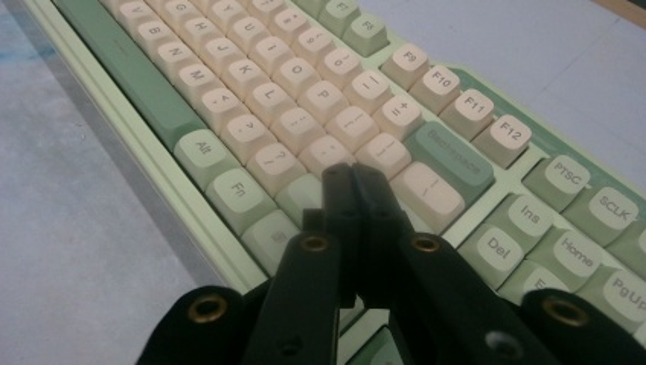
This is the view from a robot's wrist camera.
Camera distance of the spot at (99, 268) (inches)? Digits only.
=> 5.0
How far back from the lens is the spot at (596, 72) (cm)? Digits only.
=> 23.7
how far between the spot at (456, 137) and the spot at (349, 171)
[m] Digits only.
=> 0.062
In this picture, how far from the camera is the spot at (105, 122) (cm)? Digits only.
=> 16.3
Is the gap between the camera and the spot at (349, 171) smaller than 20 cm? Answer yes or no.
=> Yes
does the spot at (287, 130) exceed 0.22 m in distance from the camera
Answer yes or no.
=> No
